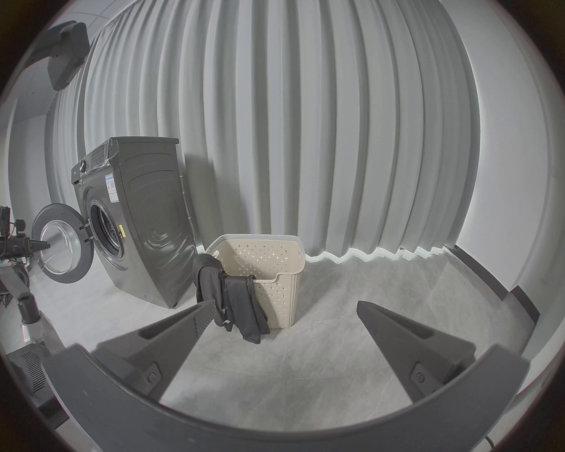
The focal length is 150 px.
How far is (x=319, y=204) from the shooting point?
931 millimetres

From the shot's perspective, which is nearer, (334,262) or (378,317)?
(378,317)

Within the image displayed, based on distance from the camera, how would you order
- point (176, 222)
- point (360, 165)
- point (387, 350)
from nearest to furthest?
point (387, 350) < point (176, 222) < point (360, 165)

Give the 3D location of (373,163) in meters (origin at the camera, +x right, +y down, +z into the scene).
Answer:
(0.567, -0.391, 0.837)

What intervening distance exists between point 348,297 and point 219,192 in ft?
3.24

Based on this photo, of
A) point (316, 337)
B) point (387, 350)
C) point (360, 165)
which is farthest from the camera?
point (360, 165)

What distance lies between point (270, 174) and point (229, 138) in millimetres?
343

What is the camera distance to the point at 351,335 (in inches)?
21.68

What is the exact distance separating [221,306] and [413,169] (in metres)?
1.26

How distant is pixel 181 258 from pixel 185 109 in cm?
91.0

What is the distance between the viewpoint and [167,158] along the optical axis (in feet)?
2.01

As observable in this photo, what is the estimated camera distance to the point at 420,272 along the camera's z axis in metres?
0.86

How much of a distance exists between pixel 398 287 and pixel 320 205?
0.72 metres

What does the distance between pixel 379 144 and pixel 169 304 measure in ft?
4.92

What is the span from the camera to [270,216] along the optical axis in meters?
1.04

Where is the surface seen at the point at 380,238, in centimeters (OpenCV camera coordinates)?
(73.2, 9.7, 103.7)

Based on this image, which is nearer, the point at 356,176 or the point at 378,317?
the point at 378,317

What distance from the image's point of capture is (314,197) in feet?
3.01

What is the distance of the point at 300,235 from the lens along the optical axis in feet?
3.51

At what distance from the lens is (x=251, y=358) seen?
48.1cm

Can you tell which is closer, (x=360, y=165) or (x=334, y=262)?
(x=360, y=165)

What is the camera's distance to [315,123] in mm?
743

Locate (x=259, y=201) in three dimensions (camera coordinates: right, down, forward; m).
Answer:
(-0.143, -0.151, 0.940)
